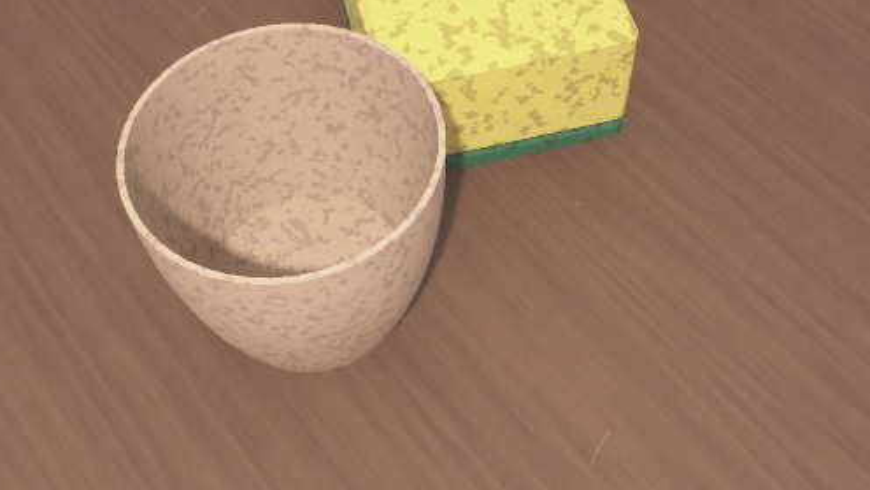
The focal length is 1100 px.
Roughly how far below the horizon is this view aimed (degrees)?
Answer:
57
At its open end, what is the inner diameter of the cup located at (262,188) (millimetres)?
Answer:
65
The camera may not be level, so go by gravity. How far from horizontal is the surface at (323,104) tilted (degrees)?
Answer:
82
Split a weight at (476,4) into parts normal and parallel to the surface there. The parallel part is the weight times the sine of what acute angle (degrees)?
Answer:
0
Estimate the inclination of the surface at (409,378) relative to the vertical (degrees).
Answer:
90
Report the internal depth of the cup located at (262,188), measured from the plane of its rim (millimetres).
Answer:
52
